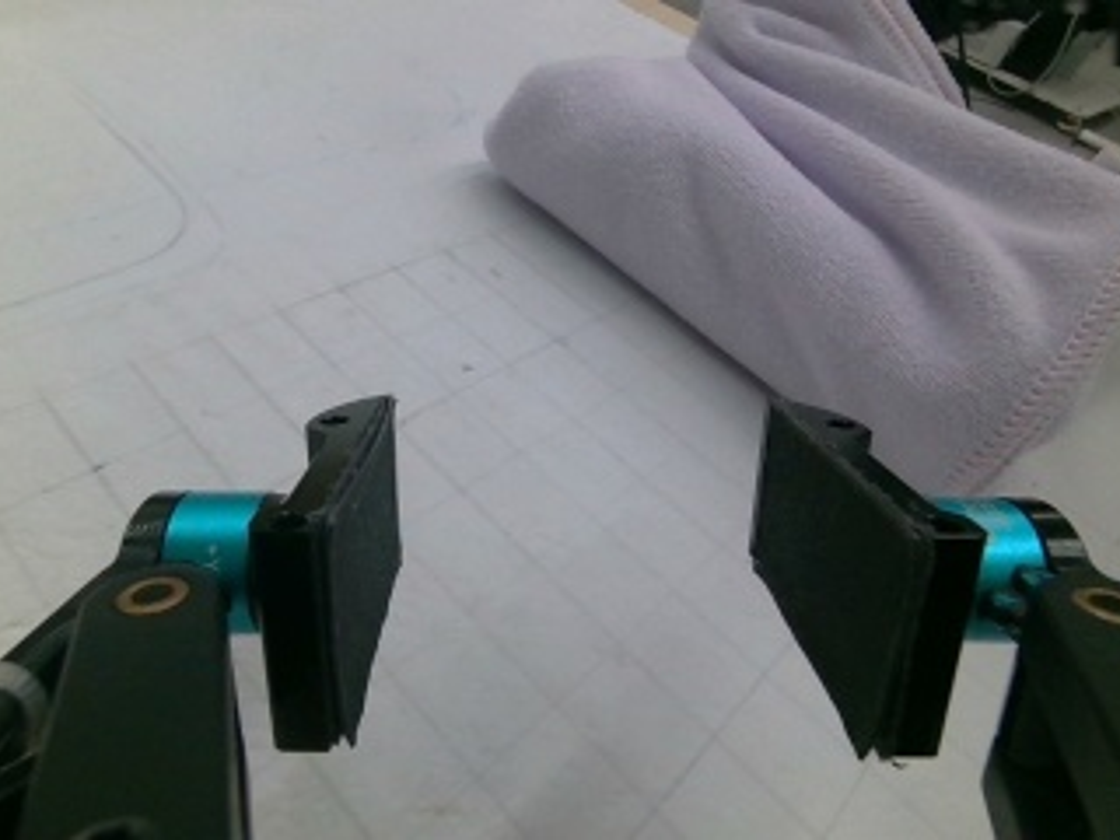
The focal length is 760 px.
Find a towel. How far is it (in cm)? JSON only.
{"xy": [845, 225], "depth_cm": 19.7}
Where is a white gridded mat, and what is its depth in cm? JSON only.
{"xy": [26, 211], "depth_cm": 20.4}
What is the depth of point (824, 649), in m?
0.09
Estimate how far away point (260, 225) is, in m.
0.22
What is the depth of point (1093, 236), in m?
0.18
